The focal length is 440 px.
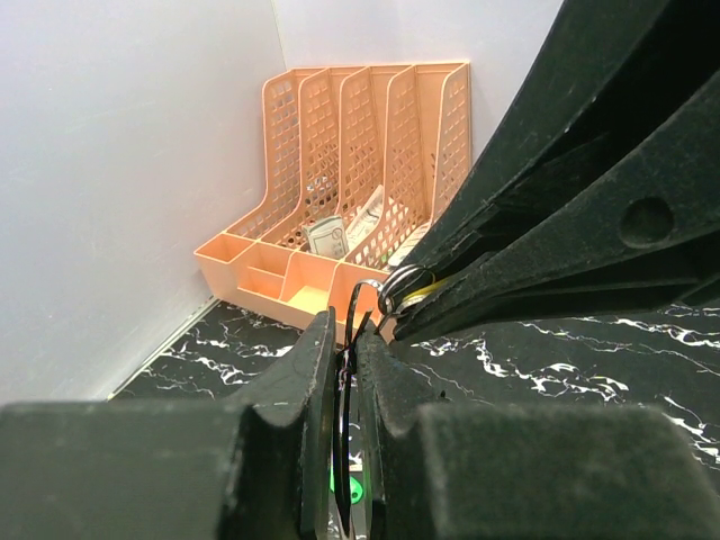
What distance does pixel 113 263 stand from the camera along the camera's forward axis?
597mm

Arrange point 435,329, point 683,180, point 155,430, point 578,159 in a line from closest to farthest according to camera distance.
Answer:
point 155,430
point 683,180
point 578,159
point 435,329

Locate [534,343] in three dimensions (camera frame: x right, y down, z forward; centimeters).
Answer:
(22.3, 8.6, 53.5)

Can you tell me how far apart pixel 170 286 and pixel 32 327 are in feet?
0.634

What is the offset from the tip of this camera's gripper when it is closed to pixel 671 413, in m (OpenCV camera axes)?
(0.321, 0.121, 0.285)

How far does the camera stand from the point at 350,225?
0.725 m

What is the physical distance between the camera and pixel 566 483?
30 mm

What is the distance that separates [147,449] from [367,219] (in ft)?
2.343

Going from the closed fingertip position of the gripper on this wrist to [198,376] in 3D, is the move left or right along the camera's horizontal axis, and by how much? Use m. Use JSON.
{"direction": "left", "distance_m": 0.203}

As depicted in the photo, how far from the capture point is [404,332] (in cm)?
13.1

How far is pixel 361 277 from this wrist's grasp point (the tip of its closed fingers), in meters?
0.426

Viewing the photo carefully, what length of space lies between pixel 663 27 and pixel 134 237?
654 millimetres

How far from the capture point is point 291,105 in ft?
2.515

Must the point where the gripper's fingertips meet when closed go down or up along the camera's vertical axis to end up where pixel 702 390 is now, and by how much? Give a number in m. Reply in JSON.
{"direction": "down", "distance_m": 0.102}

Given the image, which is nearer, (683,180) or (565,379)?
(683,180)

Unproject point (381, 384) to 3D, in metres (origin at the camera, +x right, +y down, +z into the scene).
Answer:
(0.006, 0.022, 0.089)

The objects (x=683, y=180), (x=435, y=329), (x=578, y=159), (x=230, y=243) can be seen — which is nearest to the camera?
(x=683, y=180)

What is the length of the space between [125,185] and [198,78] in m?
0.196

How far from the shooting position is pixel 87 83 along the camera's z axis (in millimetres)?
529

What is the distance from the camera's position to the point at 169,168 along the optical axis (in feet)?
2.117

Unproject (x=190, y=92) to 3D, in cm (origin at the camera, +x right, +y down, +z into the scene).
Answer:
(-23.8, -26.6, 64.6)

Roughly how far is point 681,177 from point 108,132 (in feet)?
2.091

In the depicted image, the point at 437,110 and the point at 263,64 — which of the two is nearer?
the point at 437,110

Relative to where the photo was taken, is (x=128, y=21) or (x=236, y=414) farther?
(x=128, y=21)

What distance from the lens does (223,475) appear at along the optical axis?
35mm

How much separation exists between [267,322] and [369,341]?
0.555 meters

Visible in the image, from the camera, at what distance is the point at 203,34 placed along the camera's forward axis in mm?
640
